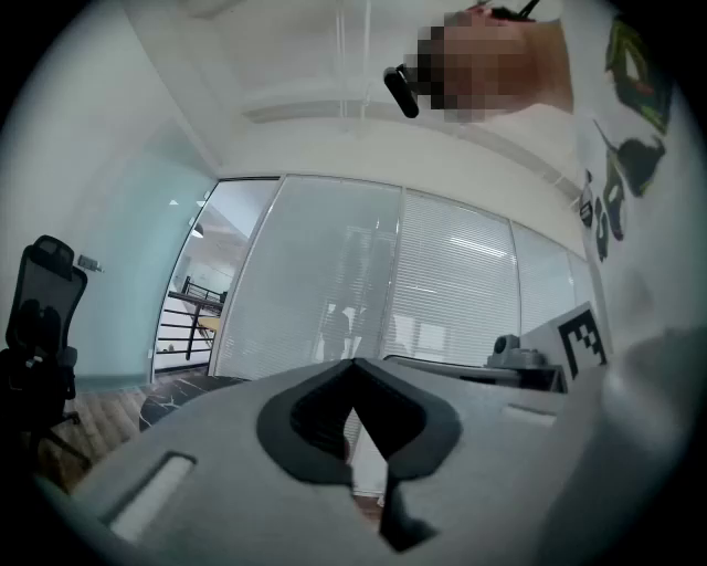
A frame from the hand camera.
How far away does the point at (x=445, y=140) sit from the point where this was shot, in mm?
about 1210 millimeters

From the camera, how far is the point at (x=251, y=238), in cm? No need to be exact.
about 118 centimeters

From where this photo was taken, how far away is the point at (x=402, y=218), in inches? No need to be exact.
about 48 inches

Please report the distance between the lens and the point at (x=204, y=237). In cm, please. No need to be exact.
about 219 centimeters

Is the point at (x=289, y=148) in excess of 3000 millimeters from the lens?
no

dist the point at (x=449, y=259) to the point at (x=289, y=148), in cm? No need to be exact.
about 186 centimeters

